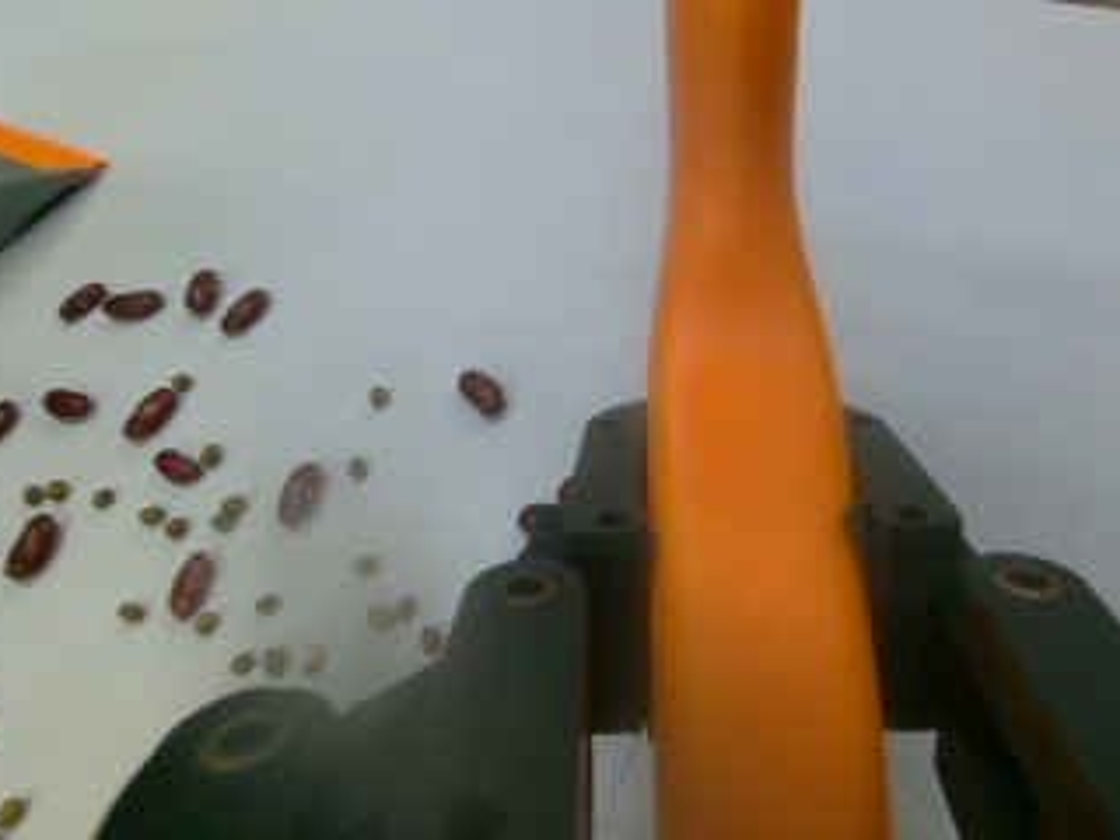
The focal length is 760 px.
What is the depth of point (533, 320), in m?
0.20
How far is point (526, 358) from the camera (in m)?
0.20
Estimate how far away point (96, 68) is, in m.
0.31
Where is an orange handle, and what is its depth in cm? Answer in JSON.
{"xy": [768, 726], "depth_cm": 7.1}
